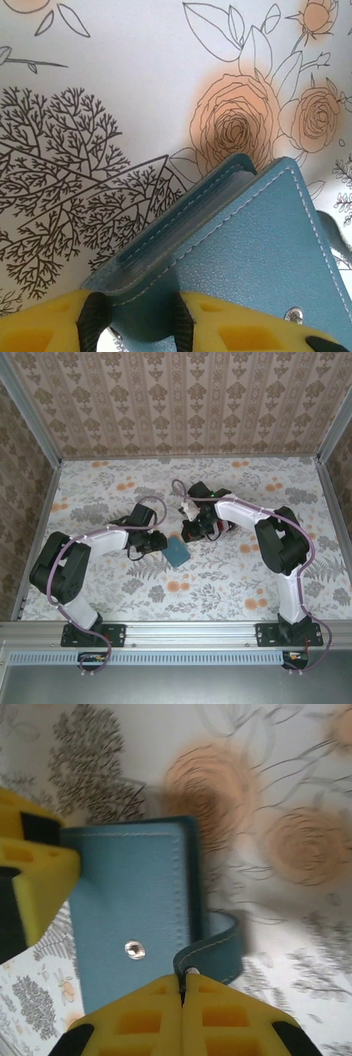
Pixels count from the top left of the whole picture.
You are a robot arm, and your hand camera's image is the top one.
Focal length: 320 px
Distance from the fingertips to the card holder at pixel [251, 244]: 3.9 cm.
